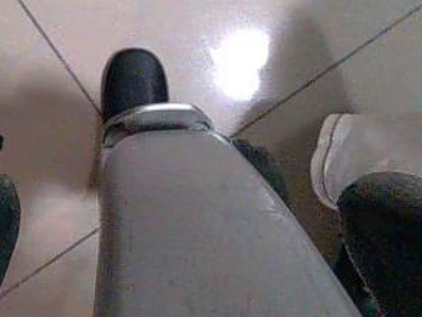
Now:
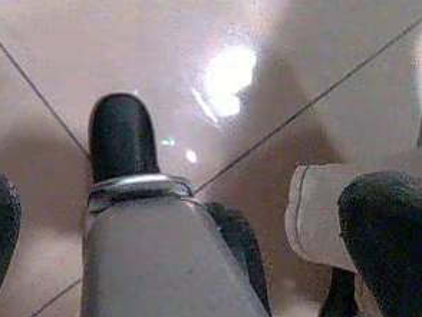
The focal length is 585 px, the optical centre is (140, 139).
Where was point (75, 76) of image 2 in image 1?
[91, 29]
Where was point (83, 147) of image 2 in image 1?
[95, 102]
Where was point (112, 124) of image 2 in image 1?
[127, 76]
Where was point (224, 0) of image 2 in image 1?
out of view
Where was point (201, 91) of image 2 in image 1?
[220, 49]
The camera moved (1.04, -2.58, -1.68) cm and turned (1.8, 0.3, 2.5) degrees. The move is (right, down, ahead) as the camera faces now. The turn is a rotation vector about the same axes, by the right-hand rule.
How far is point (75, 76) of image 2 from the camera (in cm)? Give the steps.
Match in image 1: (91, 29)
Lens distortion: small
Without the rotation = (91, 29) rotated by (-1.8, -0.3, -2.5) degrees = (84, 50)
Shift in y = 50 - 76 = -26 px
Pixels from centre = 50 - 139 = -89 px
Depth = (focal length * move down - pixels from centre * move ahead) / shift = (585 * (-2.58) - (-89) * (-1.68)) / (-26) = (-1509.3 - 149.52) / (-26) = -1658.82 / (-26) = 63.8 cm
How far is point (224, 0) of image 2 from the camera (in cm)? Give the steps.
Match in image 1: out of view, so can't triangulate
Estimated depth ≈ 61.6 cm
